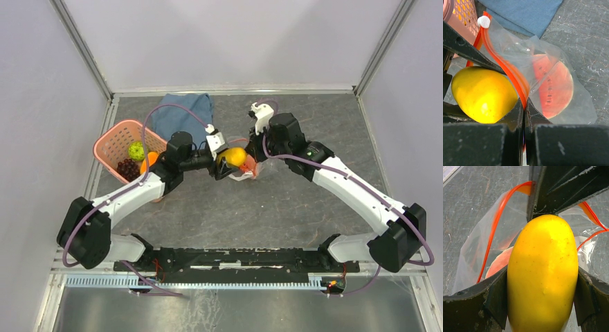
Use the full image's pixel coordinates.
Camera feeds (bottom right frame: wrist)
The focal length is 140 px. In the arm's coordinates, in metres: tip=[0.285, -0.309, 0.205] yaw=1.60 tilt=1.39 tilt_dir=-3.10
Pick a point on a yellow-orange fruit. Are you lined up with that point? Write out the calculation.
Yellow-orange fruit: pixel (543, 262)
Where the gripper would land if lowered straight down: (541, 266)
Error right in the picture ≈ 0.005 m
Error up in the picture ≈ -0.021 m (measured in the arm's xy plane; from this camera angle, the point appears above the landing spot)
Picture right, in the arm's axes = (cos(yaw), sin(yaw)) = (cos(1.60), sin(1.60)) = (-0.029, 1.000)
Picture up, in the arm's axes = (-sin(yaw), cos(yaw)) = (-1.000, -0.029)
Move = error right * picture right + error up * picture up = 0.005 * (-0.029, 1.000) + (-0.021) * (-1.000, -0.029) = (0.021, 0.006) m
Goal = tip + move = (0.285, -0.309) + (0.021, 0.006) = (0.306, -0.303) m
Length of the move = sqrt(0.021^2 + 0.006^2) = 0.022 m
Lined up (within 0.02 m)? 0.022 >= 0.02, so no
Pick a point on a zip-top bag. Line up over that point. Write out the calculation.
Zip-top bag: pixel (482, 235)
Where the gripper would land if lowered straight down: (541, 266)
Error right in the picture ≈ -0.184 m
Error up in the picture ≈ 0.171 m
Picture right, in the arm's axes = (cos(yaw), sin(yaw)) = (cos(1.60), sin(1.60)) = (-0.029, 1.000)
Picture up, in the arm's axes = (-sin(yaw), cos(yaw)) = (-1.000, -0.029)
Move = error right * picture right + error up * picture up = -0.184 * (-0.029, 1.000) + 0.171 * (-1.000, -0.029) = (-0.166, -0.189) m
Goal = tip + move = (0.285, -0.309) + (-0.166, -0.189) = (0.119, -0.498) m
Length of the move = sqrt((-0.166)^2 + (-0.189)^2) = 0.252 m
Lined up already (within 0.02 m)? 0.252 >= 0.02, so no
